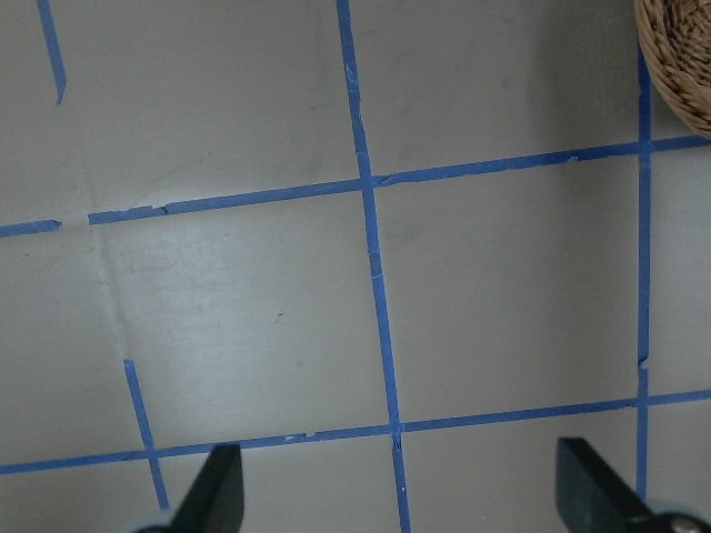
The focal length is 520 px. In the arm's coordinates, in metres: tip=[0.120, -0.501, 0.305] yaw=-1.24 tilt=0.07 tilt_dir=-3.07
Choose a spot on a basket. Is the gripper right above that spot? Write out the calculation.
Basket: at (674, 27)
Spot straight below the gripper: (380, 273)
Gap right in the picture ≈ 0.230 m
Gap up in the picture ≈ 0.193 m
Picture right, in the arm's axes = (cos(yaw), sin(yaw)) = (cos(-1.24), sin(-1.24)) = (0.325, -0.946)
Picture up, in the arm's axes = (-sin(yaw), cos(yaw)) = (0.946, 0.325)
Move = gap right × picture right + gap up × picture up = 0.230 × (0.325, -0.946) + 0.193 × (0.946, 0.325) = (0.257, -0.155) m
Target = tip + move = (0.120, -0.501) + (0.257, -0.155) = (0.377, -0.656) m
Distance to move = √(0.257² + (-0.155)²) = 0.300 m
Lined up (within 0.02 m)? 0.300 ≥ 0.02, so no
